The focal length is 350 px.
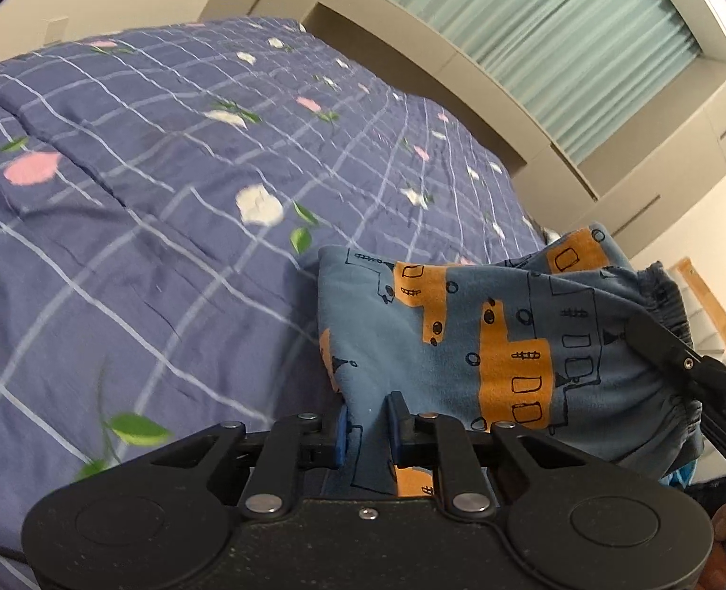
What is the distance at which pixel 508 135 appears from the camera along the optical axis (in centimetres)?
158.5

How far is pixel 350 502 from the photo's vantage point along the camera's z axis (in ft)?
0.193

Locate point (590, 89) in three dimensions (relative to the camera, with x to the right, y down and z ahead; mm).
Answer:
(1424, -1343, 1628)

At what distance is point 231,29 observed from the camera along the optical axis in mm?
589

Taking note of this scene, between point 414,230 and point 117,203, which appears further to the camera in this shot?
point 414,230

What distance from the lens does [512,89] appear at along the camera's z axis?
1.771m

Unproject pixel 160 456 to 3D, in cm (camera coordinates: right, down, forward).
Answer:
(-5.1, 3.9, 7.1)

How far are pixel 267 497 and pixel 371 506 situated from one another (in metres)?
0.020

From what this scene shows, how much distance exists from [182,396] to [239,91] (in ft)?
1.352

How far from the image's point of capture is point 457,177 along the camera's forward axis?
0.711 meters

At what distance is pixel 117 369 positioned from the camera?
14.1 cm

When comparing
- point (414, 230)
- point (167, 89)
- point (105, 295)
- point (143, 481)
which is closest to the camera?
point (143, 481)

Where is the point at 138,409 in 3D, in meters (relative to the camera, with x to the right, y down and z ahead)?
(-0.108, 0.053, 0.139)

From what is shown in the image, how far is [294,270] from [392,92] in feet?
3.495

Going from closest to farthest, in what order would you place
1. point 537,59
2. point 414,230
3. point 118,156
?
point 118,156 < point 414,230 < point 537,59

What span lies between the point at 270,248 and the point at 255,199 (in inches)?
2.08

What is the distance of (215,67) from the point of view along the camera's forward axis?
407 mm

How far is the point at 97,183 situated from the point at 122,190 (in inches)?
0.87

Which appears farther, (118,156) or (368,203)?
(368,203)

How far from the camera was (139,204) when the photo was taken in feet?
0.678

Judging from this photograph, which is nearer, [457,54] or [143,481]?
[143,481]

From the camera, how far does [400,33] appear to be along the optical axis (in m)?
1.344

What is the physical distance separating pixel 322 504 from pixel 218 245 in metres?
0.209
